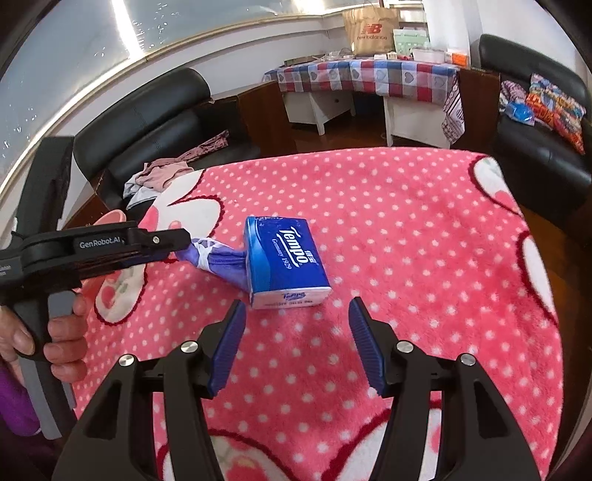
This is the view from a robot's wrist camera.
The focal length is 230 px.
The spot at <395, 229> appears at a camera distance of 195 mm.
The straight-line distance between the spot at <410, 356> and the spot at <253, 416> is 117 mm.
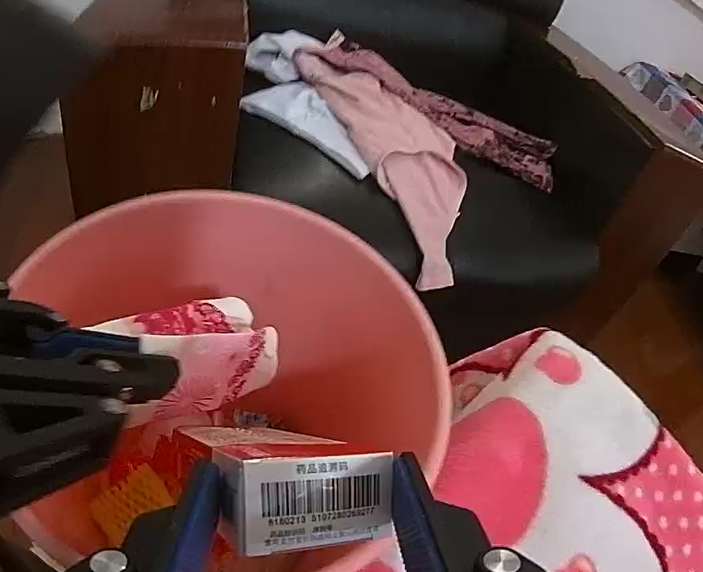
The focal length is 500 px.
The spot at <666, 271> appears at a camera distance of 1471 mm.
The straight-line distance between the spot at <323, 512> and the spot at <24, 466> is 68 mm.
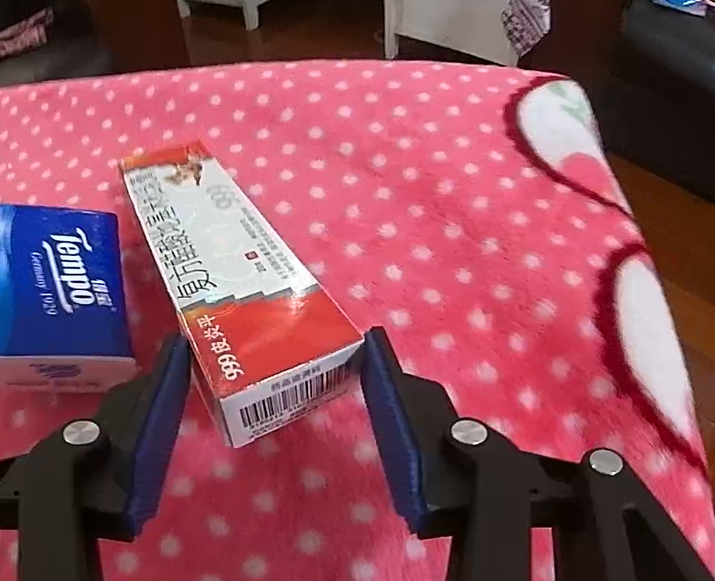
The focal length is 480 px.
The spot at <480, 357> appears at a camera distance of 168 mm.
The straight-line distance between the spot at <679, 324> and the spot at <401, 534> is 833 mm.
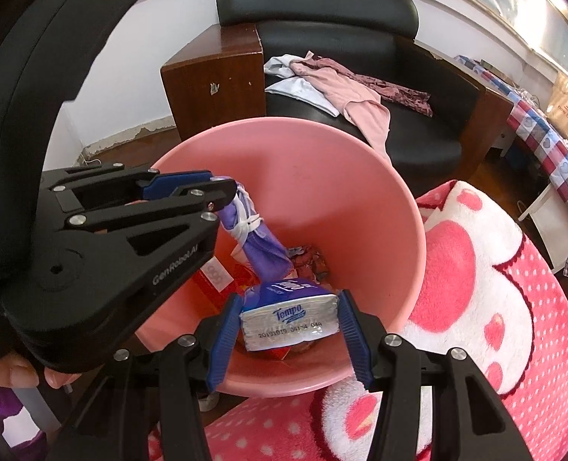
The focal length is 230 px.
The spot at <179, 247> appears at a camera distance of 65 mm.
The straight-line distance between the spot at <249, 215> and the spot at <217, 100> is 322 mm.
